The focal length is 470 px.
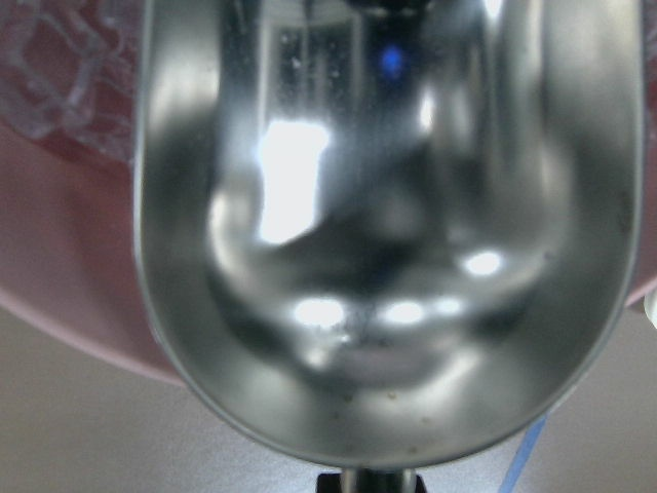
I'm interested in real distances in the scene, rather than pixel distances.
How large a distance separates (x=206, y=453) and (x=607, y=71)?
0.262 m

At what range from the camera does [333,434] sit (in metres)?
0.095

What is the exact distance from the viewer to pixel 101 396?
23.4 centimetres

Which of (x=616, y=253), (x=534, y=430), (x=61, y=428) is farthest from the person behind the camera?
(x=534, y=430)

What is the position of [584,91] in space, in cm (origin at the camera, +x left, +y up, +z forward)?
(-4.5, 2.7, 8.4)

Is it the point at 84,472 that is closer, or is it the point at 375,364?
the point at 375,364

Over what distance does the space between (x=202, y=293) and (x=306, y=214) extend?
26mm

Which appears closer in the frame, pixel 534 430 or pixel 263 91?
pixel 263 91

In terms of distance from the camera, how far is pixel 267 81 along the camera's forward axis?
0.093 metres

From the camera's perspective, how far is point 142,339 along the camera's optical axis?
110 millimetres

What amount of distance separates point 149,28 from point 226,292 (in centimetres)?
5.1

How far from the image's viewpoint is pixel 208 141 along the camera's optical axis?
3.63 inches

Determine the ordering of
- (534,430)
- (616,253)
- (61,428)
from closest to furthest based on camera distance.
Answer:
(616,253)
(61,428)
(534,430)

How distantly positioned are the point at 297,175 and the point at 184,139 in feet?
0.074

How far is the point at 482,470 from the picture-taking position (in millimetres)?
313

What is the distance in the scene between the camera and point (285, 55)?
9.2 cm

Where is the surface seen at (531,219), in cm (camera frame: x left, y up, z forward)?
(-4.0, 0.5, 9.3)

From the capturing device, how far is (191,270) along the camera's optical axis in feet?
0.306

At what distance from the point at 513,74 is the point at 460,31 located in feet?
0.044

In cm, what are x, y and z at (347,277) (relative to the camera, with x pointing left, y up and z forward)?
(-0.4, -0.7, 9.9)

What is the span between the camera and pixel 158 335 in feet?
0.296

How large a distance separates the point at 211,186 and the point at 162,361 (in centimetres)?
4.5

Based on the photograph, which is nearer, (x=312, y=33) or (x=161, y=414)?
(x=312, y=33)
